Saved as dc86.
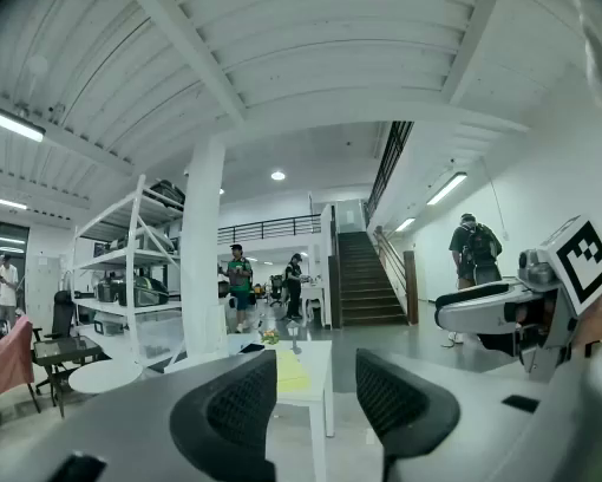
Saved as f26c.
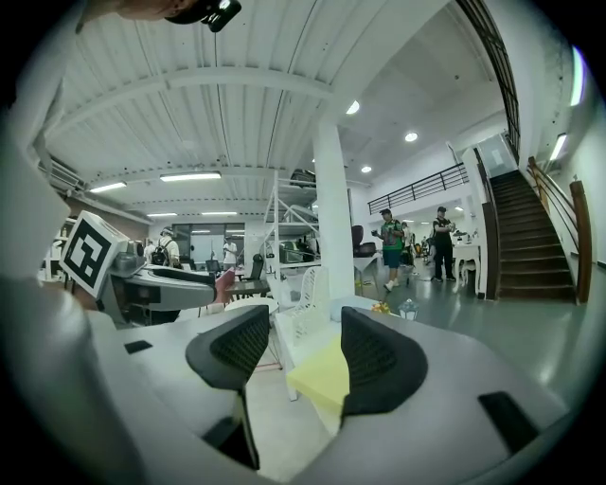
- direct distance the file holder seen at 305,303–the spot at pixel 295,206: 1.20 metres
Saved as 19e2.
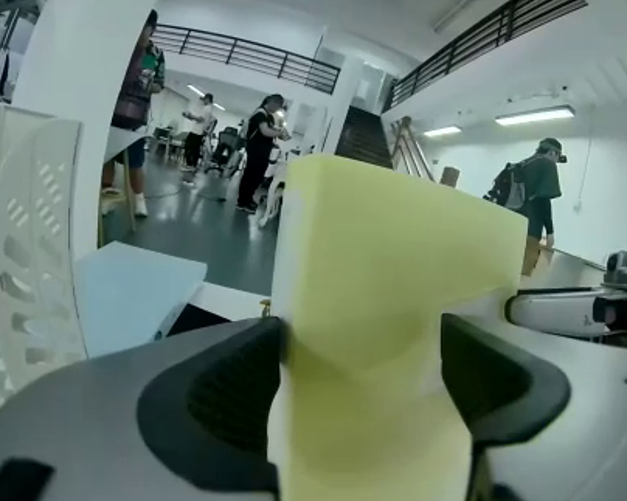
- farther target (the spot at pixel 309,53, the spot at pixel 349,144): The spot at pixel 309,53
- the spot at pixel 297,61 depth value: 4.92 metres
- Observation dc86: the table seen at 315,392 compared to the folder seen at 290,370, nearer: The table
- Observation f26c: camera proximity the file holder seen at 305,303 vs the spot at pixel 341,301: The file holder seen at 305,303
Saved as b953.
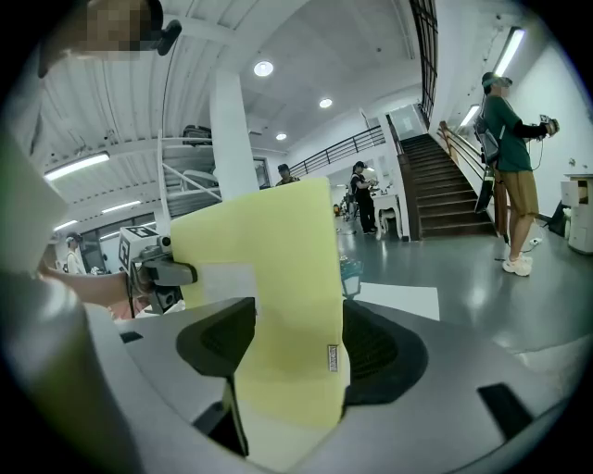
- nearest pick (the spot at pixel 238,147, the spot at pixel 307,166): The spot at pixel 238,147
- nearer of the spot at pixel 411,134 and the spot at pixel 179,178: The spot at pixel 179,178
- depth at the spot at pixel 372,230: 2.92 metres
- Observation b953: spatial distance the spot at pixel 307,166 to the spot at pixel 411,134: 5.14 metres
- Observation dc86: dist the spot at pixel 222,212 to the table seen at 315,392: 9.14 metres
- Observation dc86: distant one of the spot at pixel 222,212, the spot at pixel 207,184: The spot at pixel 222,212
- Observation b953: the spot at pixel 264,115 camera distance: 4.93 metres
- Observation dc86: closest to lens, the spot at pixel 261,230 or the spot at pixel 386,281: The spot at pixel 386,281
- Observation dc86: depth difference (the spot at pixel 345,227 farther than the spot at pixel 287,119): 5.83 metres
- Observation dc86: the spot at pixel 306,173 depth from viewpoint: 7.38 metres
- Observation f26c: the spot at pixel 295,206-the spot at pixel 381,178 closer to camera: The spot at pixel 295,206
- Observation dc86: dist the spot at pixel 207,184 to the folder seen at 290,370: 1.65 metres
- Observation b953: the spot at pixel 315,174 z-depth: 7.04 metres
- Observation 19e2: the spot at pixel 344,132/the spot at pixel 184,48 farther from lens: The spot at pixel 184,48
